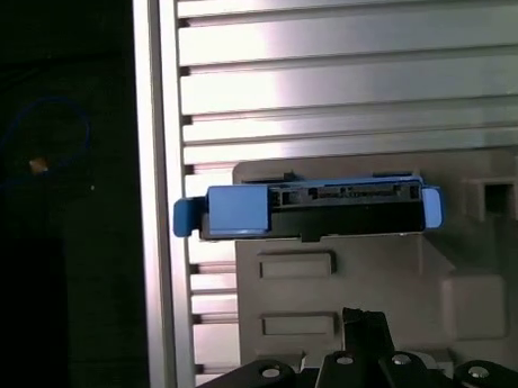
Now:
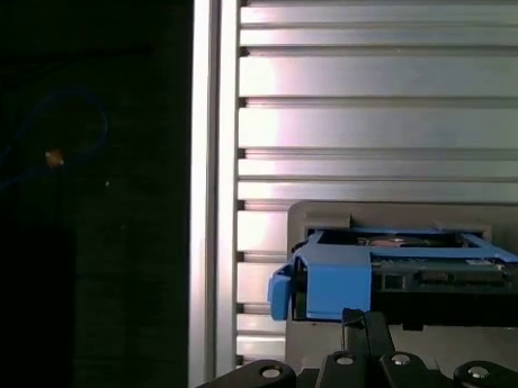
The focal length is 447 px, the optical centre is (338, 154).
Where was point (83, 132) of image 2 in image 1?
[65, 137]
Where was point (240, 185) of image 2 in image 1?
[186, 150]
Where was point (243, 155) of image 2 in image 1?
[188, 122]
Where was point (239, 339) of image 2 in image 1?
[194, 298]
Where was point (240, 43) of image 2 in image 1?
[178, 15]
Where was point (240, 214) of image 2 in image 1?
[187, 178]
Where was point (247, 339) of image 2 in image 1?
[201, 298]
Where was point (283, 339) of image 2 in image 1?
[235, 295]
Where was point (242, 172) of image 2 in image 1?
[187, 138]
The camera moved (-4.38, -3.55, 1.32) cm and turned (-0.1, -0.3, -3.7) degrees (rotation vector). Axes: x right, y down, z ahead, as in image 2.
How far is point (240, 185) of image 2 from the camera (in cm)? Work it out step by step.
In image 1: (186, 150)
Lens distortion: small
With the camera's turn undone = (186, 150) rotated by (0.1, 0.3, 3.7) degrees = (189, 140)
Disparity in x = 189 - 240 = -51 px
Pixels from centre = 189 - 338 = -149 px
Depth = (focal length * move right - pixels from centre * move ahead) / disparity = (447 * (-4.38) - (-149) * 1.32) / (-51) = (-1957.86 - (-196.68)) / (-51) = -1761.18 / (-51) = 34.5 cm
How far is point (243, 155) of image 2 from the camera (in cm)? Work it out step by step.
In image 1: (188, 122)
Lens distortion: small
With the camera's turn undone = (188, 122) rotated by (0.1, 0.3, 3.7) degrees = (193, 112)
Disparity in x = 193 - 243 = -50 px
Pixels from centre = 193 - 338 = -145 px
Depth = (focal length * move right - pixels from centre * move ahead) / disparity = (447 * (-4.38) - (-145) * 1.32) / (-50) = (-1957.86 - (-191.4)) / (-50) = -1766.46 / (-50) = 35.3 cm
